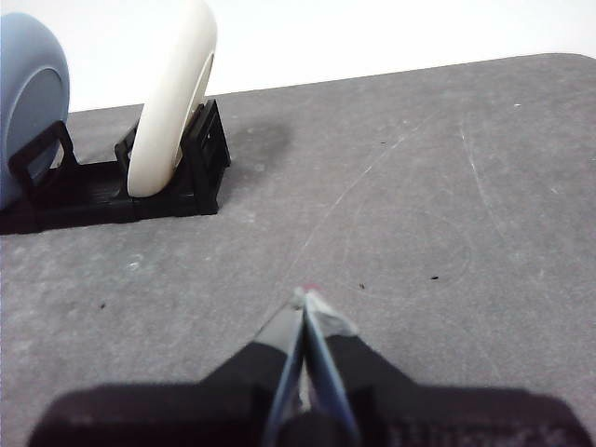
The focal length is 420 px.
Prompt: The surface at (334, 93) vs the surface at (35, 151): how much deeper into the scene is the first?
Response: 254 millimetres

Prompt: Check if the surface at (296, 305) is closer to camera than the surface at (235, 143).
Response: yes

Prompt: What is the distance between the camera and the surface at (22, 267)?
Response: 372 millimetres

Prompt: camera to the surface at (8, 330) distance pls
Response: 307 millimetres

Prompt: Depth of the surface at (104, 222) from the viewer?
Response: 417 millimetres

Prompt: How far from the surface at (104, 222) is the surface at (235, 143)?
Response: 199 millimetres

